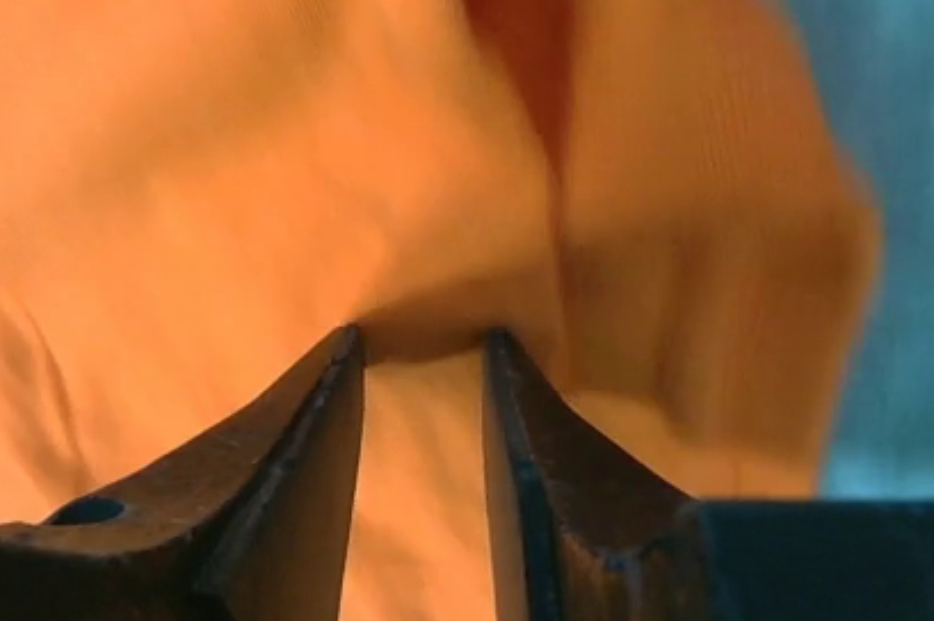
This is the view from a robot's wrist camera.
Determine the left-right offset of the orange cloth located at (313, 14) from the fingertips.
1.5 centimetres to the left
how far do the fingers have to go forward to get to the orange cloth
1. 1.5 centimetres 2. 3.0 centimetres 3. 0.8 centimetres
2. 3.0 centimetres
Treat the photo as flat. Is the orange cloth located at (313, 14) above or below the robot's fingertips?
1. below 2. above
2. above
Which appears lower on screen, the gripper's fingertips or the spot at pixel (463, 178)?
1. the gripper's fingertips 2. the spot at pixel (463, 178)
1. the gripper's fingertips
